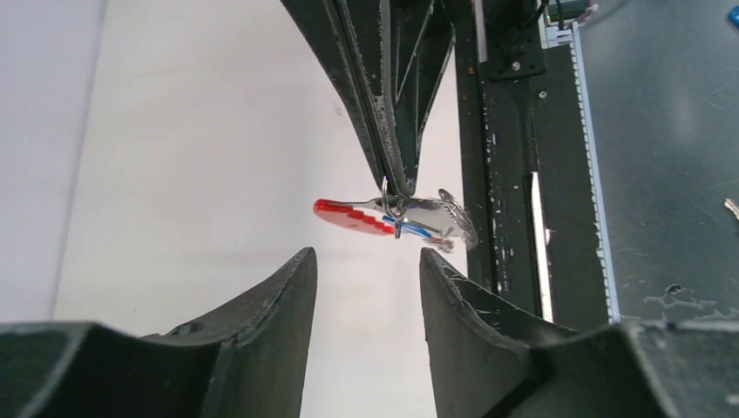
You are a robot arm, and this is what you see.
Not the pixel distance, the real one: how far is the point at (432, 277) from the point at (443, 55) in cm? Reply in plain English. About 10.3 cm apart.
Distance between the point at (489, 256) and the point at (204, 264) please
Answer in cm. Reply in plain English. Roughly 42.7 cm.
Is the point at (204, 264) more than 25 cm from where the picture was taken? yes
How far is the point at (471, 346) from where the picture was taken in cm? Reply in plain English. Around 7.3 cm.
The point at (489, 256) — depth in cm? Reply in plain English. It's roughly 47.6 cm from the lens.
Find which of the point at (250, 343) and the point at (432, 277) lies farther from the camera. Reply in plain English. Probably the point at (432, 277).
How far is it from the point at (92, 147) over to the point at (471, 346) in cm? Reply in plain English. They're about 85.3 cm apart.
